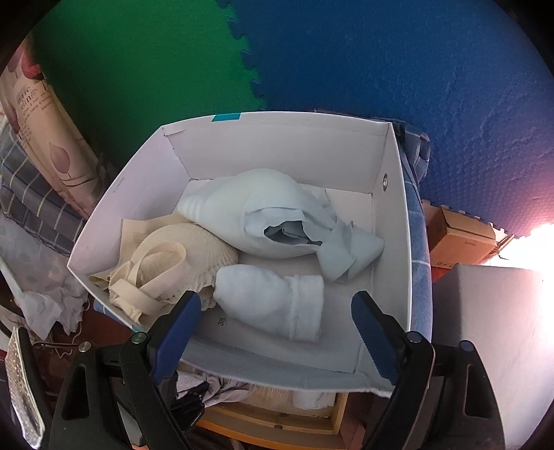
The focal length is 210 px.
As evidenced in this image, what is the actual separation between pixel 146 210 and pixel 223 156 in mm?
132

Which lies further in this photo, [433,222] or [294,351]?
[433,222]

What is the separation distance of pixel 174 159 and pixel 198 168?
0.04m

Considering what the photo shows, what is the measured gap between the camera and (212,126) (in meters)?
0.24

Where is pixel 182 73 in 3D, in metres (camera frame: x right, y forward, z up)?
(-0.212, 0.352, 0.374)

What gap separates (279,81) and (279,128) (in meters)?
0.23

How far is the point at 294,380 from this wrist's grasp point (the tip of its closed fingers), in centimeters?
5.5

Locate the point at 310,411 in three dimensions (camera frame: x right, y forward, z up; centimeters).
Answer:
(7.2, 31.0, -34.8)

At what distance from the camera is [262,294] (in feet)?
0.55

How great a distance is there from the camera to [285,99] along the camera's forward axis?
0.39 m

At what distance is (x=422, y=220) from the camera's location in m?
0.24

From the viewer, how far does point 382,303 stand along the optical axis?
146mm

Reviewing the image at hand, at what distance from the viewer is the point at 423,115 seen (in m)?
0.29

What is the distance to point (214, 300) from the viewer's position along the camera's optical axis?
181 millimetres

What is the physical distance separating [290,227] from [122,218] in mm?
206

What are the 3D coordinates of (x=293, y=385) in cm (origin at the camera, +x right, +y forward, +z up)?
(1.0, 8.7, -7.5)

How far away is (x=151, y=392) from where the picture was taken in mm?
45

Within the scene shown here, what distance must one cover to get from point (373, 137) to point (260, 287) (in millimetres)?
191

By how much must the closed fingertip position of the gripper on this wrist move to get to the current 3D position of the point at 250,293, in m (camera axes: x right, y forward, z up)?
(-0.020, 0.037, -0.010)

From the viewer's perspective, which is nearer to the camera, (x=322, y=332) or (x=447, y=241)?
(x=322, y=332)

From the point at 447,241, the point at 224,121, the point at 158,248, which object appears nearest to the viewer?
the point at 158,248

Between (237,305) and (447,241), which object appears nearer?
(237,305)

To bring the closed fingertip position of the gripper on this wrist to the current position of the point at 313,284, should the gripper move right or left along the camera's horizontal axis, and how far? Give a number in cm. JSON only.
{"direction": "right", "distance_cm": 3.2}

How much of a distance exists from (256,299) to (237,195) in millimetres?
92

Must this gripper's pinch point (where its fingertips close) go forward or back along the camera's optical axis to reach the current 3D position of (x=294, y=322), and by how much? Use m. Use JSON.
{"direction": "forward", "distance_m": 0.031}

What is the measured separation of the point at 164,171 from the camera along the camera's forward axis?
0.28m

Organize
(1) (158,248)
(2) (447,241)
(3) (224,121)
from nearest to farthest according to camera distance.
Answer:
(1) (158,248), (3) (224,121), (2) (447,241)
